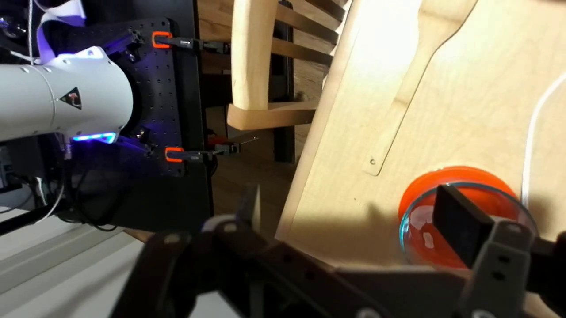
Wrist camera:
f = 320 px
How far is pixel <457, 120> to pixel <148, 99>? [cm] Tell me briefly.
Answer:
The distance separating pixel <457, 120> and pixel <148, 99> is roughly 55.9 cm.
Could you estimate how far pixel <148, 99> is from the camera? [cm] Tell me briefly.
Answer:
From the lens, pixel <148, 99> is about 65.8 cm away.
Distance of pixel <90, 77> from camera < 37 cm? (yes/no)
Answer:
no
